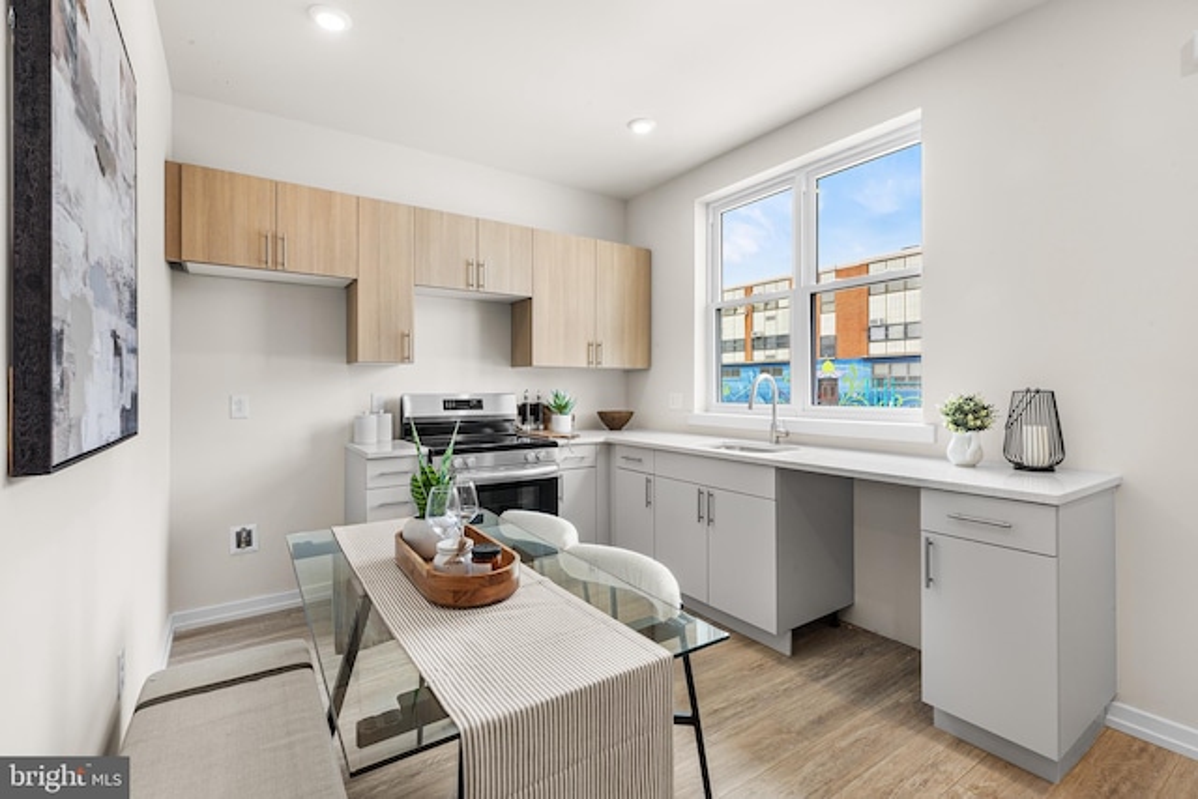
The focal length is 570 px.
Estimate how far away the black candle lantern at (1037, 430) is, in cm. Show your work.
Opposite edges: (1033, 388), (1033, 471)
Physical size: about 32.4 cm
Apparent size = 471 - 388 = 83 px
Distance from the camera = focal length * physical size / apparent size = 570 * 32.4 / 83 = 222.5 cm
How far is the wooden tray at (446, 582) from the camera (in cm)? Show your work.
Opposite edges: (398, 568), (519, 558)
Physical size: about 27.5 cm
Apparent size = sqrt((519 - 398)^2 + (568 - 558)^2) = 121 px
Distance from the camera = focal length * physical size / apparent size = 570 * 27.5 / 121 = 129.5 cm
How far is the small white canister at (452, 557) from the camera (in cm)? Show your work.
Opposite edges: (431, 563), (472, 563)
Physical size: about 9.8 cm
Apparent size = 472 - 431 = 41 px
Distance from the camera = focal length * physical size / apparent size = 570 * 9.8 / 41 = 136.2 cm
